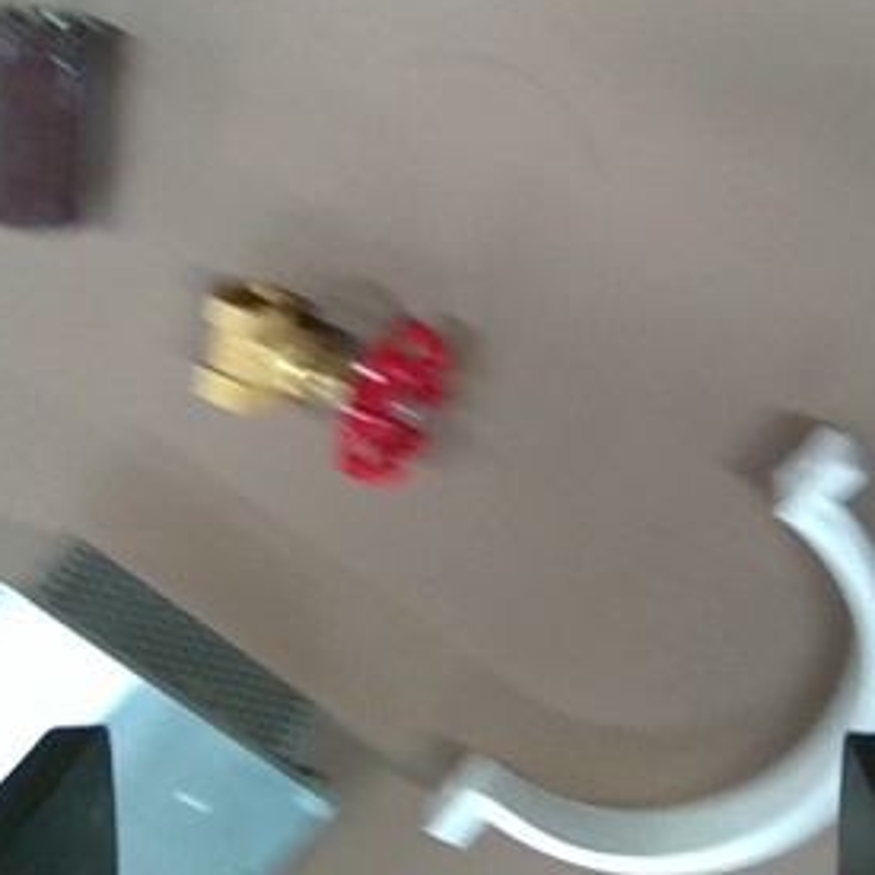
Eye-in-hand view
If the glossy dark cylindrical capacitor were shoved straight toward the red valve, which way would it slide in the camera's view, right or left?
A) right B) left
A
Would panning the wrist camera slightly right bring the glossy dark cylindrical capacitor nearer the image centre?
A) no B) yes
A
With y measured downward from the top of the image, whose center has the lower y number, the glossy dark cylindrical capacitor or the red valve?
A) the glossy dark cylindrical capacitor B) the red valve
A
